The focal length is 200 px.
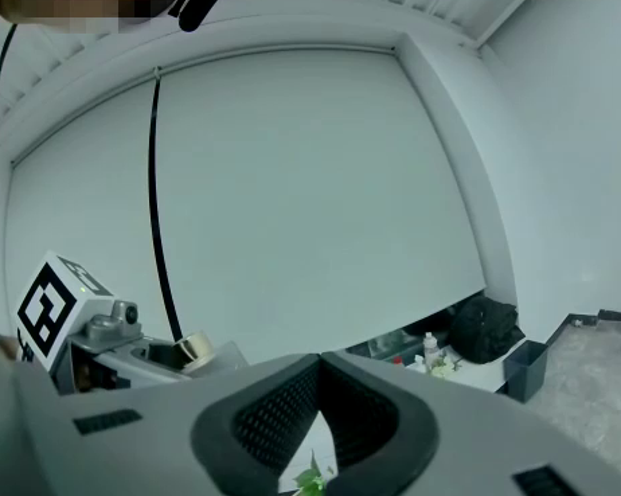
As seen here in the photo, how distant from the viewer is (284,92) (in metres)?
1.027

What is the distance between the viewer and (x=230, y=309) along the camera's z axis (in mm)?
859

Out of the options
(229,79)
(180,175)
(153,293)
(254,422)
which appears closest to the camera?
(254,422)

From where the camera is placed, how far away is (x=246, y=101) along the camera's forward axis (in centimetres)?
99.4

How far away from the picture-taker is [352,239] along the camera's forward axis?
95.9 centimetres

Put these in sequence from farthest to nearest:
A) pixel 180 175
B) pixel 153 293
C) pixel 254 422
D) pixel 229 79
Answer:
1. pixel 229 79
2. pixel 180 175
3. pixel 153 293
4. pixel 254 422

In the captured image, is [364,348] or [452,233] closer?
[364,348]

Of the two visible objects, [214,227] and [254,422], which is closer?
[254,422]

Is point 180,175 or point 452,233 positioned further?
point 452,233

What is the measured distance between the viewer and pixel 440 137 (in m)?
1.128

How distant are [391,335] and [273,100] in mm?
1685

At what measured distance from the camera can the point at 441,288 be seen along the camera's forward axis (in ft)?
3.230

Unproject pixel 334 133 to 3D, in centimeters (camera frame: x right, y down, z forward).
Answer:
(12.3, -62.5, 102.3)

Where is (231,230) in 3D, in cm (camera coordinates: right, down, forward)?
(-36.1, -8.2, 90.3)

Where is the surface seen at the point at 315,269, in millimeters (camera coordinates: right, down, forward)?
(21, 98, 921)

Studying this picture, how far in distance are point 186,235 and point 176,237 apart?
0.163ft

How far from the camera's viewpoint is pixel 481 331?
758mm

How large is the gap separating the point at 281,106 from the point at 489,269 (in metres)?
1.569

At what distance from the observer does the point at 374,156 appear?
103.3 centimetres

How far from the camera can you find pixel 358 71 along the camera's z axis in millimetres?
1117

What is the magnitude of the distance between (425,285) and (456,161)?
2.718ft

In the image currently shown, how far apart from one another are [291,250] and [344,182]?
43.9 cm

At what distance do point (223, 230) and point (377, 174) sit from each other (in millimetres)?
824
